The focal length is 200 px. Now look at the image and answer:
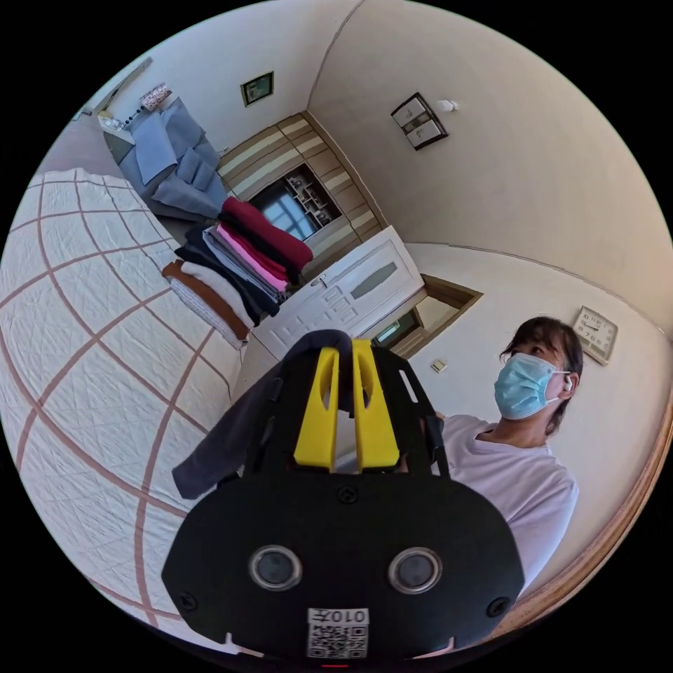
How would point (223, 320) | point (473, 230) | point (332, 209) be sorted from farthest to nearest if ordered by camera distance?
point (332, 209), point (473, 230), point (223, 320)

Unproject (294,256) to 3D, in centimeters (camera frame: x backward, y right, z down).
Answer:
(-56.6, -14.1, -27.2)

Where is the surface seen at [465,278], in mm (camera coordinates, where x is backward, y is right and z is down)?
(-1985, 1493, -778)

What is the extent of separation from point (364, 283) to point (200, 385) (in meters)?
2.248

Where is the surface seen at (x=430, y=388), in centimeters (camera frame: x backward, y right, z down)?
(-144.7, 71.4, 35.4)

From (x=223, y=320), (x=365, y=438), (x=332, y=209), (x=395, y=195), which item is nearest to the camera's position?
(x=365, y=438)

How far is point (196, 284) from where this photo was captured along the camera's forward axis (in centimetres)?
51.5

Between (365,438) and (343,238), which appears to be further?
(343,238)

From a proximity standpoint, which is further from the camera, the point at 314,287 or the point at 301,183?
the point at 301,183

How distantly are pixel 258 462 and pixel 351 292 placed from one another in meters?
2.455

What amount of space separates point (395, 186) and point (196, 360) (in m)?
3.469

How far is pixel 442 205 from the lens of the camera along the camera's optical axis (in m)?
2.031

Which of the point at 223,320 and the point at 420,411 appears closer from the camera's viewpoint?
the point at 420,411

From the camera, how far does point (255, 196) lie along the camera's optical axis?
2.848 meters

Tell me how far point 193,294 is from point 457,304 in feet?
8.137

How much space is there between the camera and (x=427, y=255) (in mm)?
2767

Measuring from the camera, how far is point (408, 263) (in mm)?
2326

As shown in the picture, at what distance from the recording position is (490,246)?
1.828 metres

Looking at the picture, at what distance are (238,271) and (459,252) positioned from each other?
2.945 meters

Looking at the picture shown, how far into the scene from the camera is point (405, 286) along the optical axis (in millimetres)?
2479

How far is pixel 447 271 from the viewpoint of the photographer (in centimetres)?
224.6

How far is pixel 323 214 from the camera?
11.324 feet

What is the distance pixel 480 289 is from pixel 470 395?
1245mm
